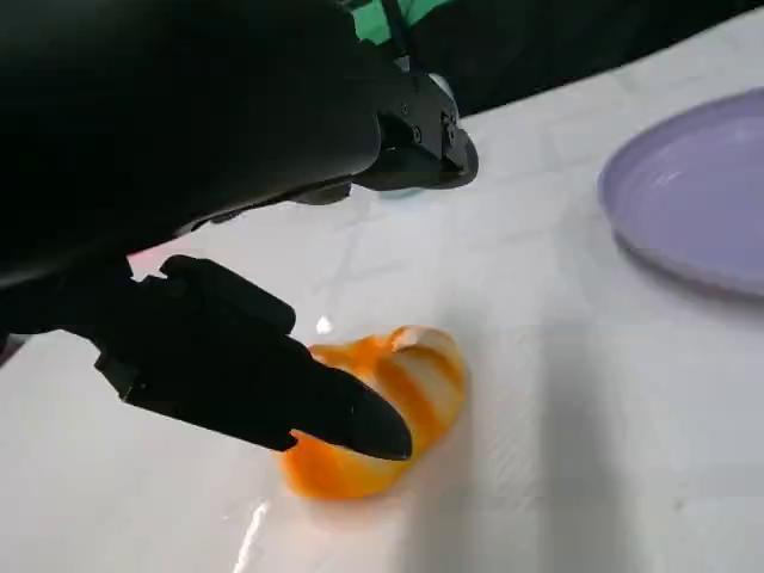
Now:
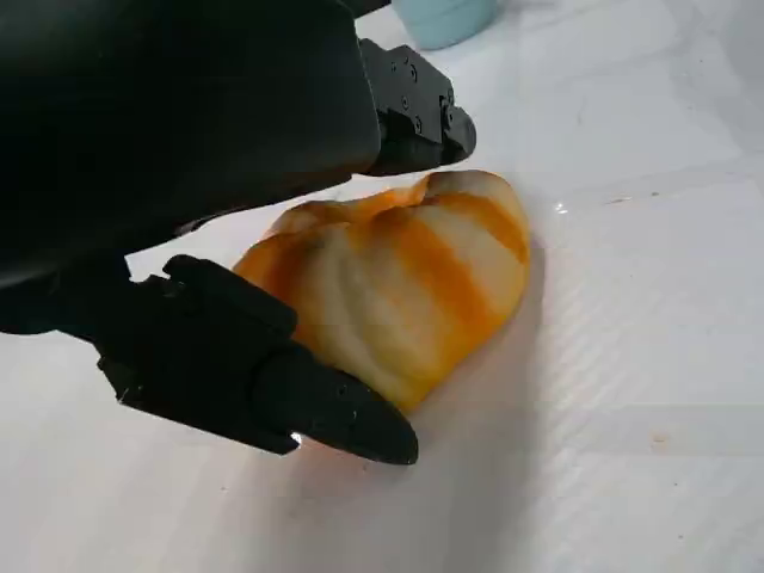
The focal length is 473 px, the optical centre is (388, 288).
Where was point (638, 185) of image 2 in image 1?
[530, 328]
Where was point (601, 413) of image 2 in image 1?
[508, 482]
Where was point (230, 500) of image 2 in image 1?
[270, 562]
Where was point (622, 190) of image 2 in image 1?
[521, 331]
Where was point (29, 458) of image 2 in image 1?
[81, 551]
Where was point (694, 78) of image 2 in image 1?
[565, 249]
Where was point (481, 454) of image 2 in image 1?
[440, 513]
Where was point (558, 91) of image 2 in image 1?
[480, 248]
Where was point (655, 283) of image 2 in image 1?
[539, 397]
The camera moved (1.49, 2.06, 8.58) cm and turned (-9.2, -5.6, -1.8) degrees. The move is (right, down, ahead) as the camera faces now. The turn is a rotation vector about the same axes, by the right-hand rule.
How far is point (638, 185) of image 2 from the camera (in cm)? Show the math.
Same point in image 1: (530, 328)
Lens distortion: small
With the camera's turn undone = (530, 328) rotated by (9.2, 5.6, 1.8) degrees = (582, 257)
Parallax in y = 257 - 185 = 72 px
Pixels from centre = 257 - 288 = -31 px
Depth = (focal length * move down - pixels from centre * move ahead) / parallax = (473 * 2.06 - (-31) * 8.58) / 72 = (974.38 - (-265.98)) / 72 = 1240.36 / 72 = 17.2 cm
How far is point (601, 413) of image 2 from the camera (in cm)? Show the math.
Same point in image 1: (508, 482)
Lens distortion: small
With the camera's turn undone = (508, 482) rotated by (9.2, 5.6, 1.8) degrees = (546, 406)
Parallax in x = 546 - 601 = -55 px
Pixels from centre = 546 - 388 = 158 px
Depth = (focal length * move right - pixels from centre * move ahead) / parallax = (473 * 1.49 - 158 * 8.58) / (-55) = (704.77 - 1355.64) / (-55) = -650.87 / (-55) = 11.8 cm
